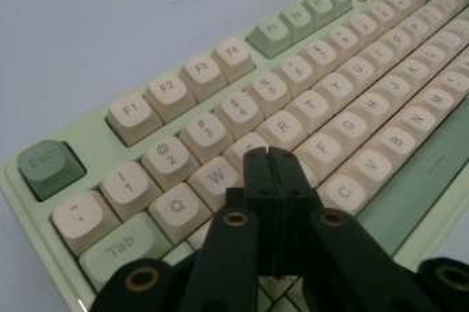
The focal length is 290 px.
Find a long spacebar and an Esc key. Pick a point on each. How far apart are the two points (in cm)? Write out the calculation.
Long spacebar: pixel (437, 156), depth ≈ 12.7 cm
Esc key: pixel (47, 168), depth ≈ 10.7 cm
Offset in the image plane ≈ 15.8 cm
Depth offset = 12.7 − 10.7 = 2.0 cm
Distance = √(offset in the image plane² + depth offset²) = √(15.8² + 2.0²) = 15.9 cm
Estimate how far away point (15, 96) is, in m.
0.17
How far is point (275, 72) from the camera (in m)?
0.15
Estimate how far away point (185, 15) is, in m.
0.22
